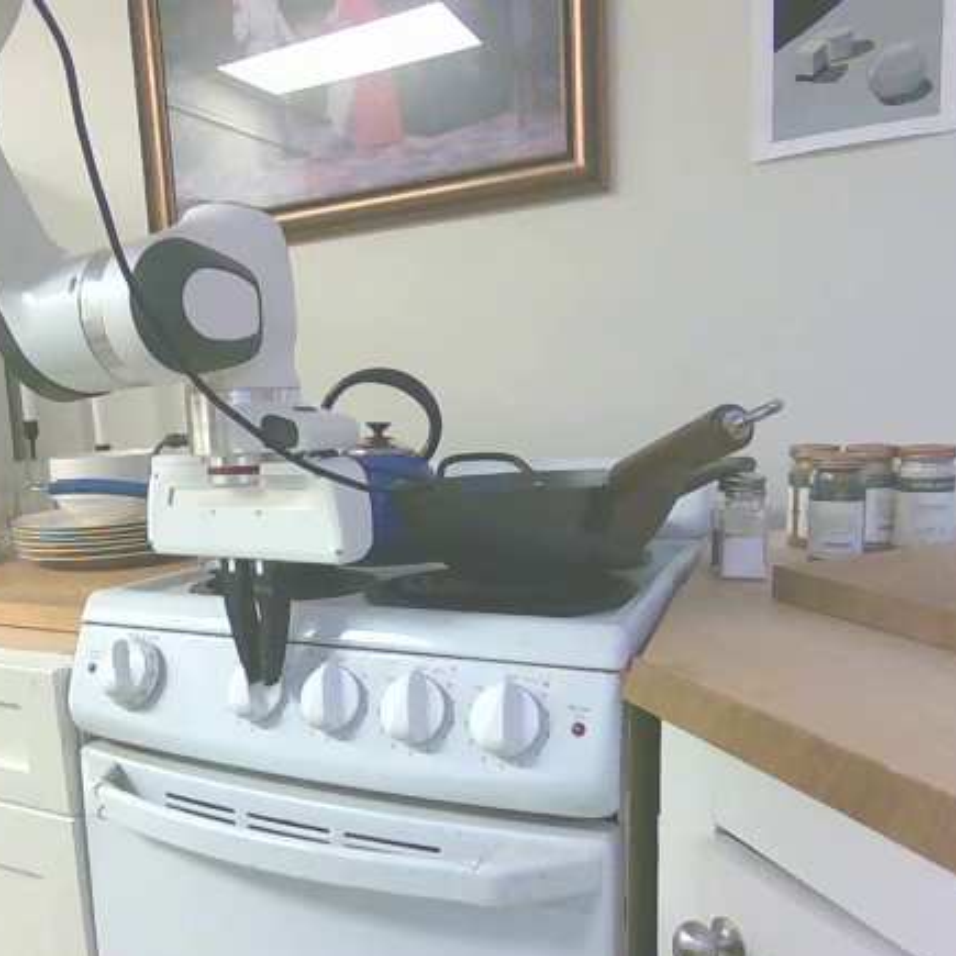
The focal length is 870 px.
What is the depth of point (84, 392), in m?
0.60
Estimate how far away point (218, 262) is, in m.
0.55
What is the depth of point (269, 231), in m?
0.62
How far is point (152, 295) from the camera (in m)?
0.52
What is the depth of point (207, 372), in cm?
56.9
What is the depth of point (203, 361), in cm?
55.4
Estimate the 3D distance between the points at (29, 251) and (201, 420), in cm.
15.8
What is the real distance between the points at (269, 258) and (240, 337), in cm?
8.3
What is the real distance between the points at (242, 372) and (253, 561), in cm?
14.1
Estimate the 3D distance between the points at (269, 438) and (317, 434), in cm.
3.6
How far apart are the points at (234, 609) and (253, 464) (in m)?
0.12
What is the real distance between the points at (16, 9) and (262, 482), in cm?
31.6
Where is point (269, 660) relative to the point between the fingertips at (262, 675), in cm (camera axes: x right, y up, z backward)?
0.6, 1.4, 1.3
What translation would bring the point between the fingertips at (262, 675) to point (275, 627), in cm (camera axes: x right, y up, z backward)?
1.2, 3.9, 1.4
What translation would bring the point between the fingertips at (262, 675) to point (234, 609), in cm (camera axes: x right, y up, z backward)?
-2.1, 5.2, 0.5
